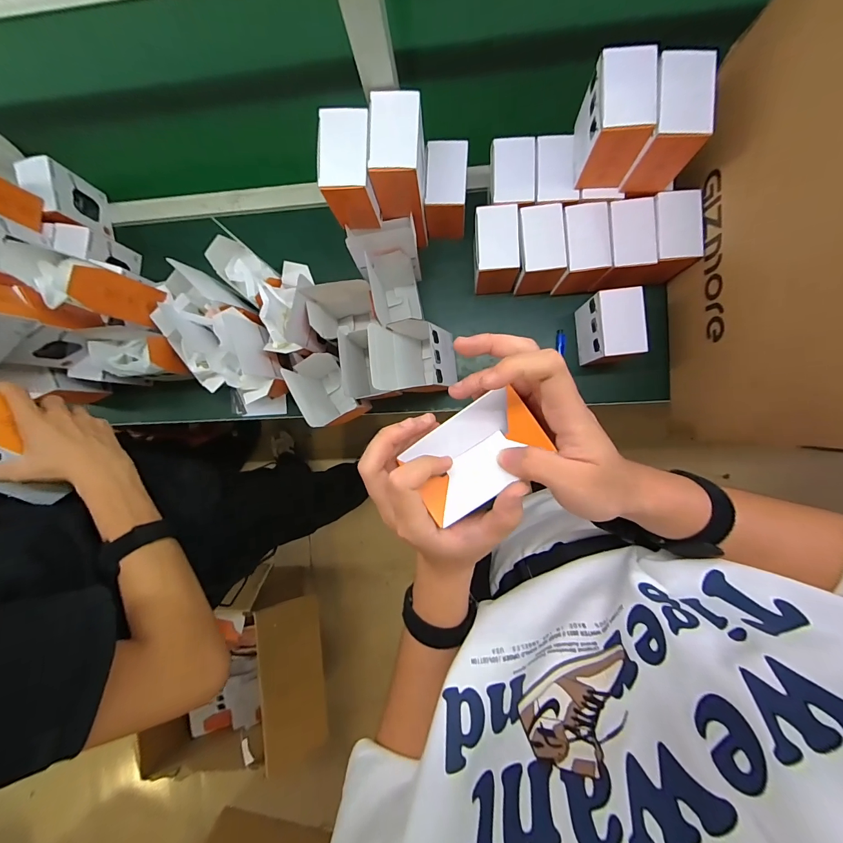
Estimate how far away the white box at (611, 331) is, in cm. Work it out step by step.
Endpoints: (606, 290), (614, 360)
True size ~ 11.5 cm
Size in pixels = sqrt((614 - 606)**2 + (360 - 290)**2) = 70 px
Focal length ~ 370 px
Depth = focal length * true size / size in pixels = 370 * 11.5 / 70 = 60.8 cm
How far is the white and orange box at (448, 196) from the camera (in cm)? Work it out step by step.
Endpoints: (448, 140), (443, 239)
True size ~ 16.4 cm
Size in pixels = sqrt((448 - 443)**2 + (239 - 140)**2) = 99 px
Depth = focal length * true size / size in pixels = 370 * 16.4 / 99 = 61.3 cm
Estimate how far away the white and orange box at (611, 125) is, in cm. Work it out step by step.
Endpoints: (618, 47), (614, 188)
True size ~ 18.7 cm
Size in pixels = sqrt((618 - 614)**2 + (188 - 47)**2) = 141 px
Depth = focal length * true size / size in pixels = 370 * 18.7 / 141 = 49.1 cm
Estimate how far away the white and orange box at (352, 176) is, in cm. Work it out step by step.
Endpoints: (337, 108), (352, 230)
True size ~ 17.1 cm
Size in pixels = sqrt((352 - 337)**2 + (230 - 108)**2) = 123 px
Depth = focal length * true size / size in pixels = 370 * 17.1 / 123 = 51.4 cm
